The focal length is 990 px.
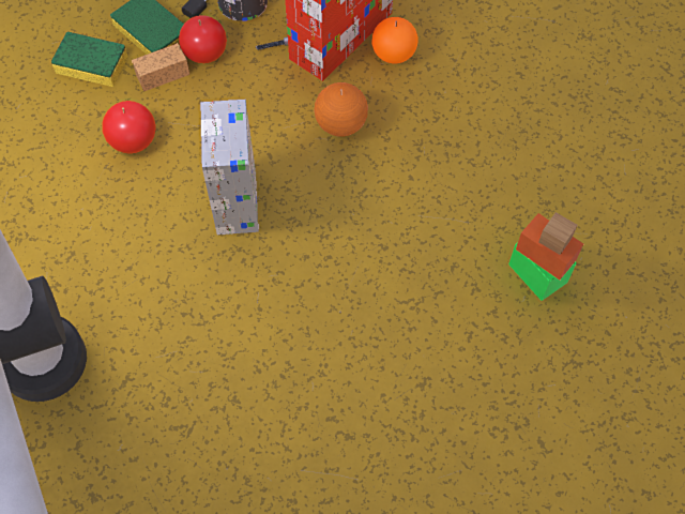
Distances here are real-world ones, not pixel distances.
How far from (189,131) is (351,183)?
0.821 ft

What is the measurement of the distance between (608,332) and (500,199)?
238 millimetres

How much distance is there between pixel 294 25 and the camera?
141.9 centimetres

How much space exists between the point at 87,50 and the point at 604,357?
85.9cm

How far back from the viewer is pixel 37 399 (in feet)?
4.066

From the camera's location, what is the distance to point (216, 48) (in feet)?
4.789

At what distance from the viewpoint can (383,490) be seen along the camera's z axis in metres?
1.199

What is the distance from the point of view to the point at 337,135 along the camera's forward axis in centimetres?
141.1

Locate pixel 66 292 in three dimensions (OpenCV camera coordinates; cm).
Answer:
(-36.6, 4.8, 132.0)

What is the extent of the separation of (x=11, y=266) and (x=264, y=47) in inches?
23.30

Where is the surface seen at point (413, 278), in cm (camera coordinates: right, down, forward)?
(9.5, 2.9, 133.1)

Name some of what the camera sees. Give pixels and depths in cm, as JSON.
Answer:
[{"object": "box", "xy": [161, 66], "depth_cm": 144.9}, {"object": "sponge", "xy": [89, 59], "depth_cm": 146.6}, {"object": "cube", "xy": [558, 233], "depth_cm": 121.0}]

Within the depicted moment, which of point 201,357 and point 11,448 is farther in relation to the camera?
point 201,357

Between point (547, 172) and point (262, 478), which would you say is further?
point (547, 172)

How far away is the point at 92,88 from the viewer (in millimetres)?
1477

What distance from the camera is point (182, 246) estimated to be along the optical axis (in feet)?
4.439

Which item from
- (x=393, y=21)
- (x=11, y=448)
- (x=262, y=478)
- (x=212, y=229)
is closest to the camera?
(x=11, y=448)

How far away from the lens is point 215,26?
1457mm
